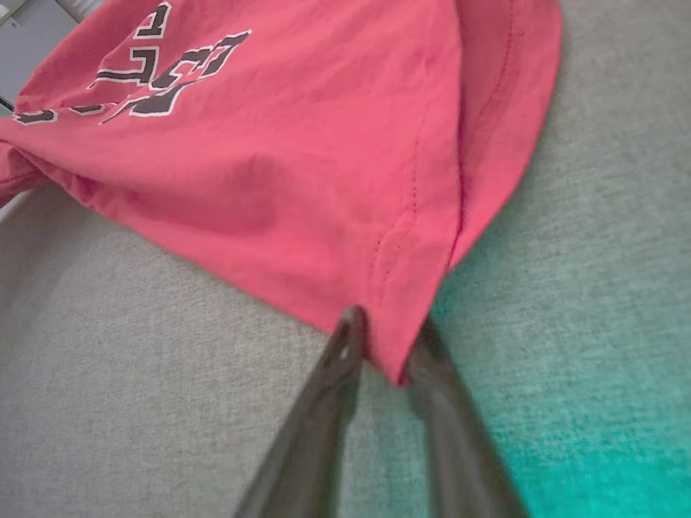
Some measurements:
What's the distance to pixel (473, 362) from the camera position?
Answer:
83 millimeters
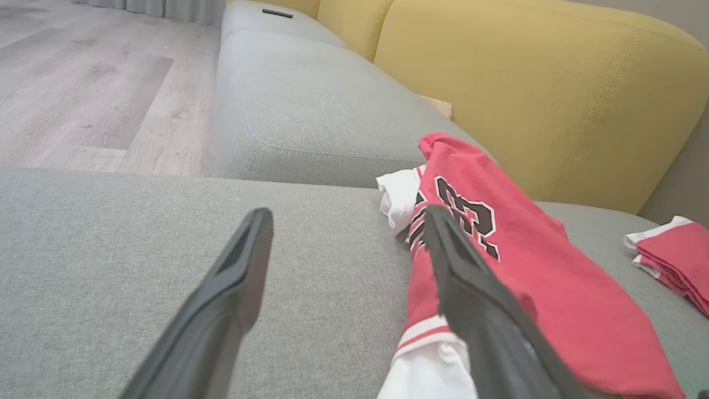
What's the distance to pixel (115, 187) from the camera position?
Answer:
359 millimeters
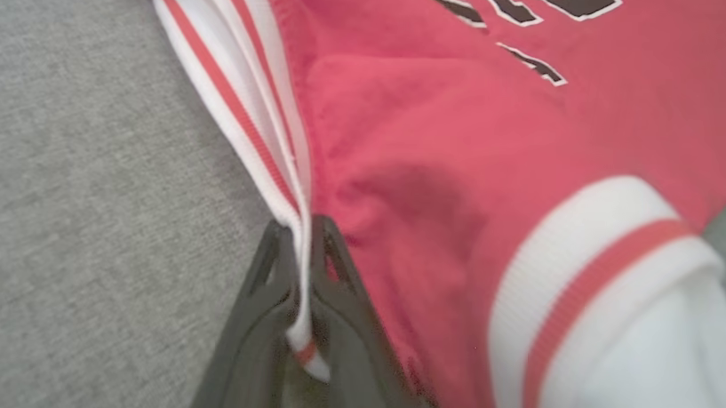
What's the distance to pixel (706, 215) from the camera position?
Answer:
170 millimeters
